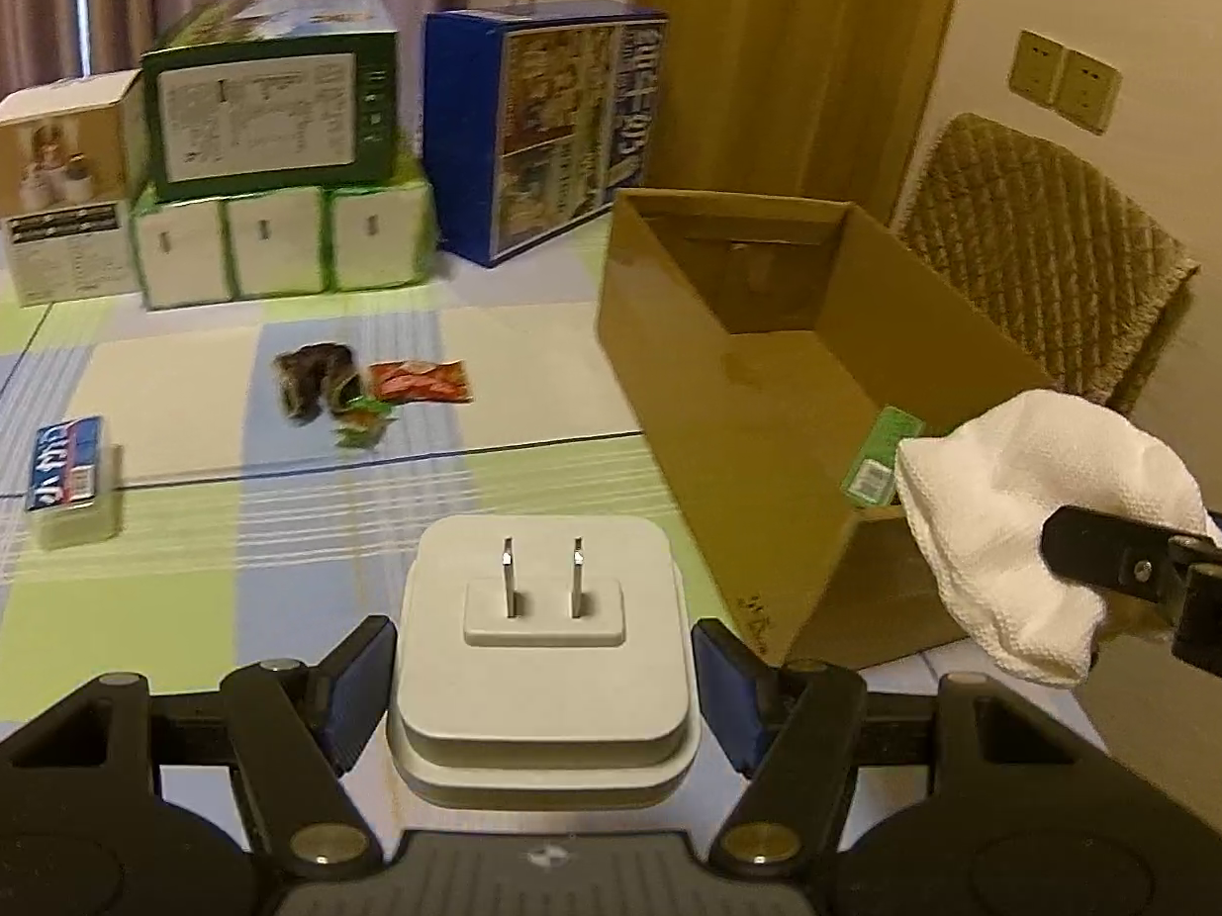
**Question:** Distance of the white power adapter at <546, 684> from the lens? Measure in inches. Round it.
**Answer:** about 5 inches

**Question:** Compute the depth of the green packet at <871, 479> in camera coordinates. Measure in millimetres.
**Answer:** about 407 millimetres

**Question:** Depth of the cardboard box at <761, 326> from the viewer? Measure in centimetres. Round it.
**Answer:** about 62 centimetres

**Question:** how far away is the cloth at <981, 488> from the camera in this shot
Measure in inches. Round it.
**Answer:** about 7 inches

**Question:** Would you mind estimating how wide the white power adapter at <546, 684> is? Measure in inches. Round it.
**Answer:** about 2 inches

